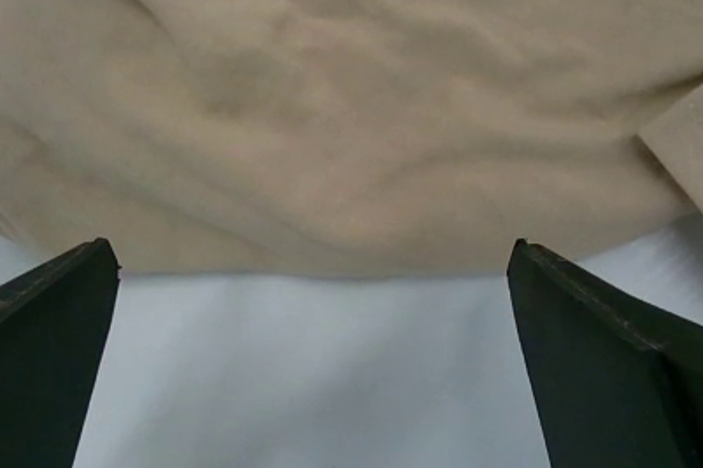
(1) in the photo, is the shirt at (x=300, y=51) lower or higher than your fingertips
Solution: higher
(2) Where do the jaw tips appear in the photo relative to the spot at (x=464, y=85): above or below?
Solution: below
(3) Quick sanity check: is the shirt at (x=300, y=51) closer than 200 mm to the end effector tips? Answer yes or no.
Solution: yes
